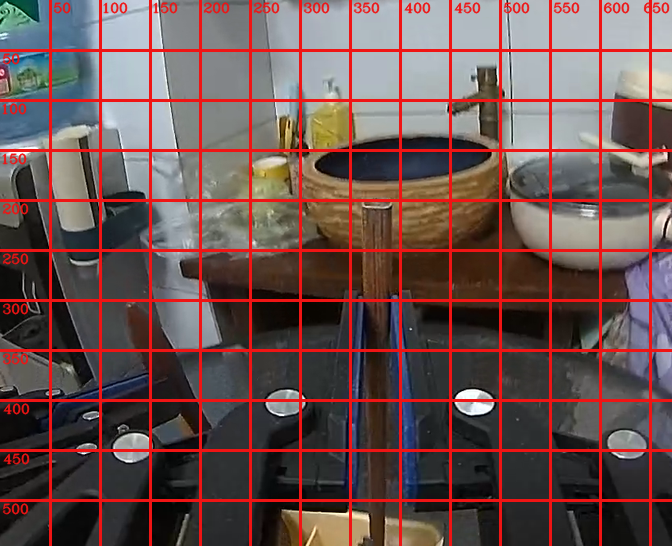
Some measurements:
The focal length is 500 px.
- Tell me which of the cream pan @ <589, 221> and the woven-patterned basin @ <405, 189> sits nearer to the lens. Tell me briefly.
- The cream pan, it seems.
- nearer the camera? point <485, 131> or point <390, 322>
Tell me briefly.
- Going with point <390, 322>.
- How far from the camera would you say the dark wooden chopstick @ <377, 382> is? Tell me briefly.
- About 0.126 metres from the camera.
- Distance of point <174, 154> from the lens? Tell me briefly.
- 0.909 metres, roughly.
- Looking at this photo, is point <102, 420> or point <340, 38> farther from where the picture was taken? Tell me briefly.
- Looks like point <340, 38>.
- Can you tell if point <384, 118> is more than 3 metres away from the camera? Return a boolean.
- False
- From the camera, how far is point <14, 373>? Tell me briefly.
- Around 1.030 metres.
